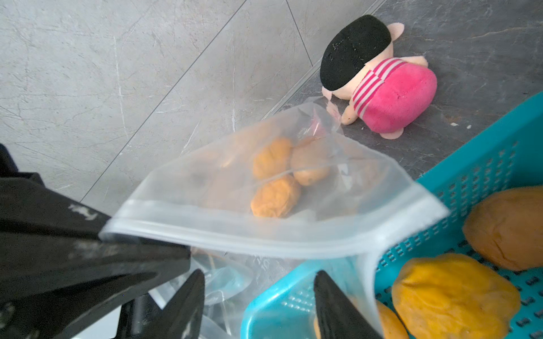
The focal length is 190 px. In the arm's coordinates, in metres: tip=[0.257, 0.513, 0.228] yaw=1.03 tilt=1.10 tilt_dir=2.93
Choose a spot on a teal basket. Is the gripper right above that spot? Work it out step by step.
Teal basket: at (464, 180)
Spot straight below the gripper: (347, 287)
Gap right in the picture: about 0.127 m
Gap up in the picture: about 0.072 m
Picture right, in the arm's axes = (cos(yaw), sin(yaw)) = (cos(1.03), sin(1.03)) = (0.515, 0.857)
Picture up, in the arm's axes = (-sin(yaw), cos(yaw)) = (-0.857, 0.515)
Move = gap right * picture right + gap up * picture up = 0.127 * (0.515, 0.857) + 0.072 * (-0.857, 0.515) = (0.004, 0.146) m
New position = tip + move = (0.257, 0.513) + (0.004, 0.146) = (0.261, 0.659) m
Length of the move = sqrt(0.004^2 + 0.146^2) = 0.146 m
Lined up (within 0.02 m)? 0.146 >= 0.02, so no
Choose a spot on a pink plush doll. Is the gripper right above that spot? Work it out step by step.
Pink plush doll: at (387, 86)
Spot straight below the gripper: (347, 287)
Gap right in the picture: about 0.110 m
Gap up in the picture: about 0.214 m
Picture right, in the arm's axes = (cos(yaw), sin(yaw)) = (cos(1.03), sin(1.03)) = (0.515, 0.857)
Picture up, in the arm's axes = (-sin(yaw), cos(yaw)) = (-0.857, 0.515)
Move = gap right * picture right + gap up * picture up = 0.110 * (0.515, 0.857) + 0.214 * (-0.857, 0.515) = (-0.127, 0.204) m
New position = tip + move = (0.257, 0.513) + (-0.127, 0.204) = (0.130, 0.717) m
Length of the move = sqrt((-0.127)^2 + 0.204^2) = 0.240 m
Lined up (within 0.02 m)? 0.240 >= 0.02, so no
